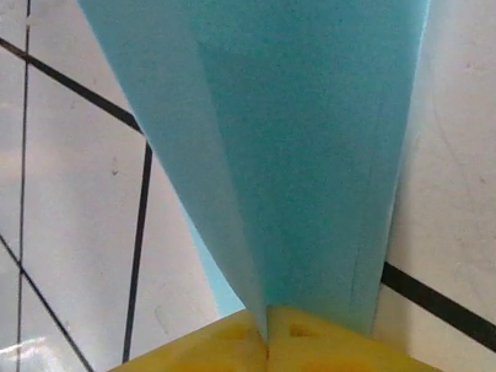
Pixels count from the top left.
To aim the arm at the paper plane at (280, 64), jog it 0.3 centimetres to the right and 4.6 centimetres up.
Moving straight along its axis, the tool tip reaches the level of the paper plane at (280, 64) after 2.4 centimetres.
